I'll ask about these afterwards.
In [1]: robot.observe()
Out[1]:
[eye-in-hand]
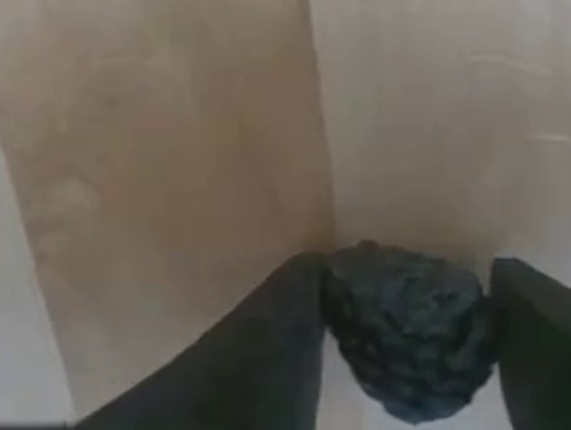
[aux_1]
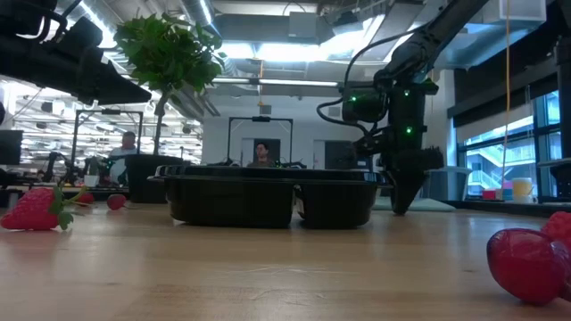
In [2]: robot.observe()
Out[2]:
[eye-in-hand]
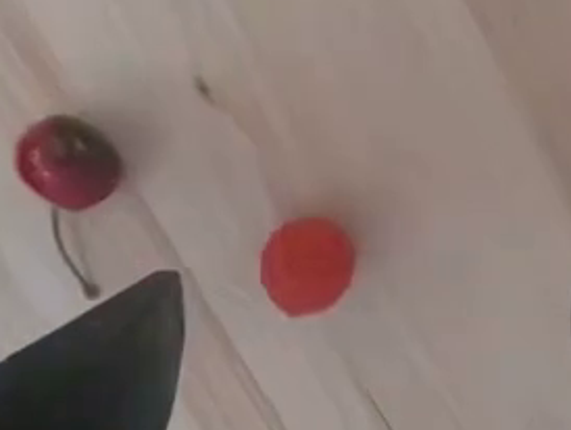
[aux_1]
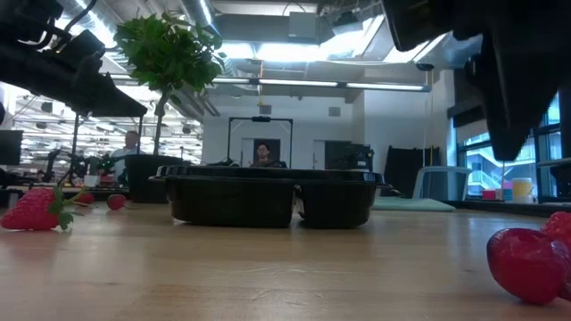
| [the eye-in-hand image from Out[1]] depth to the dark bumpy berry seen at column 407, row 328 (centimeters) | 9.4 |
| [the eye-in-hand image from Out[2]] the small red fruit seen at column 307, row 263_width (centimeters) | 2.3 |
